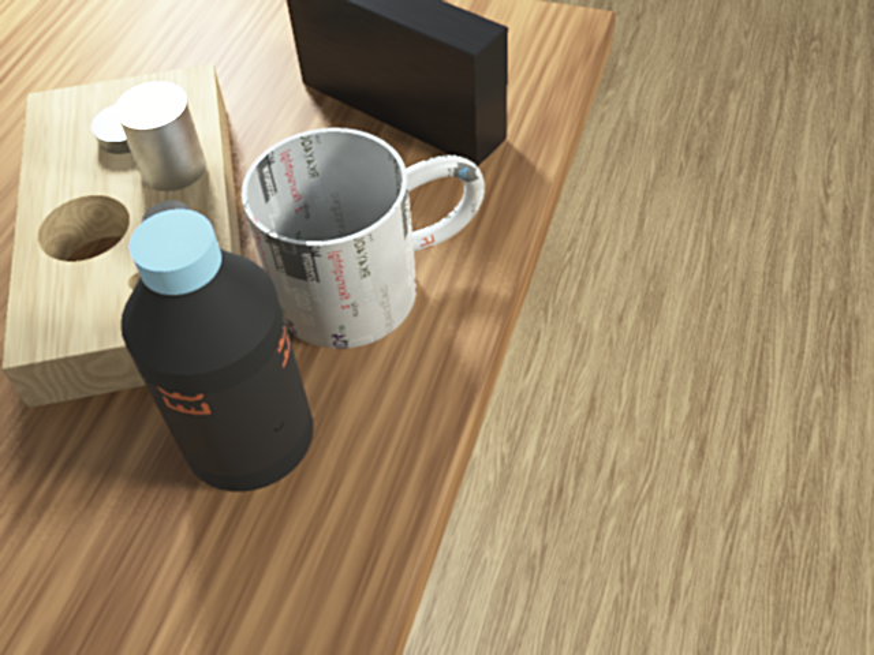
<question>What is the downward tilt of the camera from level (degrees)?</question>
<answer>53°.</answer>
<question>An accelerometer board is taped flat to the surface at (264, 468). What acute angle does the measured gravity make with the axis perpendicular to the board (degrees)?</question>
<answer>89°.</answer>
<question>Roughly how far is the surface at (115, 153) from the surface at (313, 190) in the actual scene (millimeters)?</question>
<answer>123 millimetres.</answer>
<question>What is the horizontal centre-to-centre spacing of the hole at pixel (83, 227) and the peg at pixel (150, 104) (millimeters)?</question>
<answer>58 millimetres.</answer>
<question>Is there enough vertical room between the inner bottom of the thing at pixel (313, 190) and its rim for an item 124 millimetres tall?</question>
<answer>No.</answer>
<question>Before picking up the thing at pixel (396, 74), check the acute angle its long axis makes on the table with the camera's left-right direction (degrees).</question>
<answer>37°.</answer>
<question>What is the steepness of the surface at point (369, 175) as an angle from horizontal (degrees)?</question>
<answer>90°.</answer>
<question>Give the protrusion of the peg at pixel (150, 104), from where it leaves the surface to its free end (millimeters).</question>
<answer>43 millimetres.</answer>
